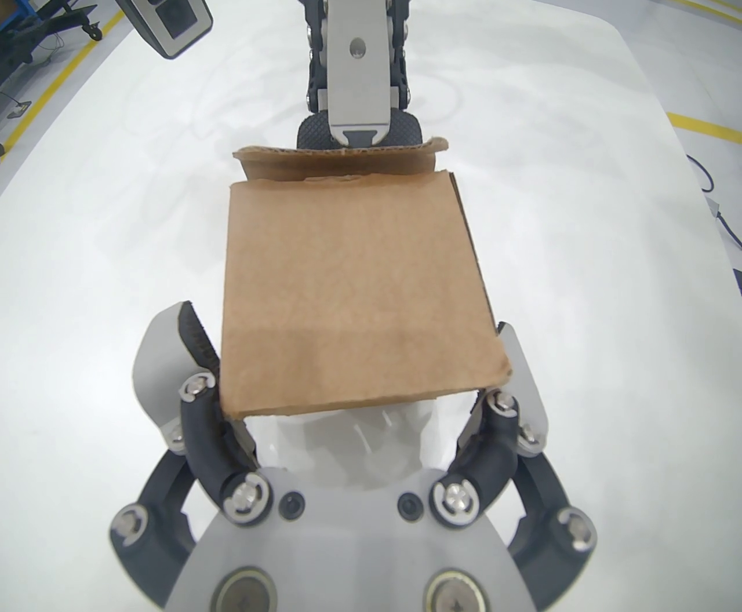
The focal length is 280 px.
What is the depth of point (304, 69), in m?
0.249
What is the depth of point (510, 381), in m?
0.091
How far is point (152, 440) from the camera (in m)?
0.141
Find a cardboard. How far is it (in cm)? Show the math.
Location: (356, 298)
Endpoints: (224, 283), (478, 267)
Span in pixels = sqrt((478 - 224)^2 + (283 - 267)^2) = 255 px
Physical span: about 8.2 cm
Distance = focal length * physical span / span in pixels = 280 * 8.2 / 255 = 9.0 cm
